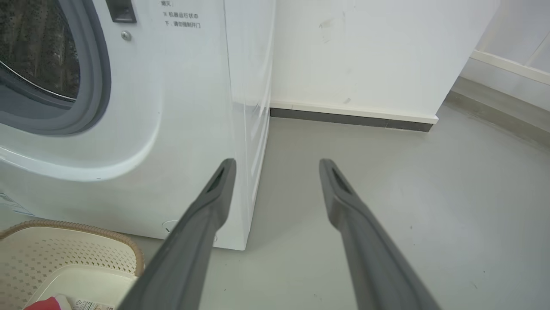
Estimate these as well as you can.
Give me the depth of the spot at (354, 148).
Around 800 mm.

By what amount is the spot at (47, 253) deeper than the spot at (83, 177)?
Around 62 mm deeper.

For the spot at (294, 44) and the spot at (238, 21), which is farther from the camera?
The spot at (294, 44) is further.

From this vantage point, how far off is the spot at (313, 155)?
Around 768 mm.

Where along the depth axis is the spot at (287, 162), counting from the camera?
Depth: 734 mm.

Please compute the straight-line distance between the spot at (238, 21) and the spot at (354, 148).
I'd say 698 mm.

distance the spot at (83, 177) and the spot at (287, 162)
About 534 mm apart.

